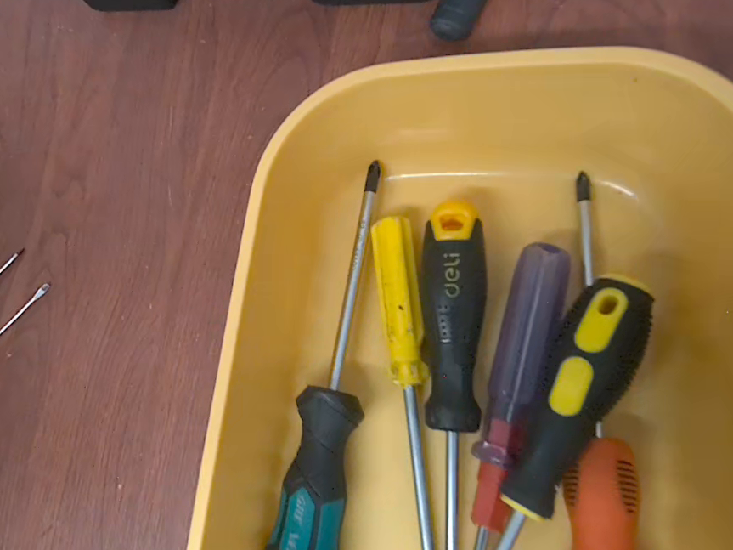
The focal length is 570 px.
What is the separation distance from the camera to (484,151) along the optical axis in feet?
0.870

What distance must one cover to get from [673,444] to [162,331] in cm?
22.6

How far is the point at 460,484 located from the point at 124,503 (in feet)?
0.546

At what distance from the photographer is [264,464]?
23.7 cm

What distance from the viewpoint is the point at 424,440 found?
25.0 centimetres

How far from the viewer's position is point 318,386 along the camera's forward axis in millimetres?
244

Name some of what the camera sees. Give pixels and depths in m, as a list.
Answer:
- storage box (499, 83): 0.227 m

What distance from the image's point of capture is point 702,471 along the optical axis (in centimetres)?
21.3

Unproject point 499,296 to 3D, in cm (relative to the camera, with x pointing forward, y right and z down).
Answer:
(25.9, 5.2, 0.9)

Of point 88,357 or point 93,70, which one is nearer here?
point 88,357

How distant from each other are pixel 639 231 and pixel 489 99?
7.8 centimetres

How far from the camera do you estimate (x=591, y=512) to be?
0.706 feet

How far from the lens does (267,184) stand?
0.753 feet

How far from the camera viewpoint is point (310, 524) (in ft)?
0.734

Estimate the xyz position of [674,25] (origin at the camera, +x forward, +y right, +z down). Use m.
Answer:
(0.280, 0.123, -0.097)

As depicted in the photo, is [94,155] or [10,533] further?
[94,155]

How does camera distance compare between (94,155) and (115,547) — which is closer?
(115,547)
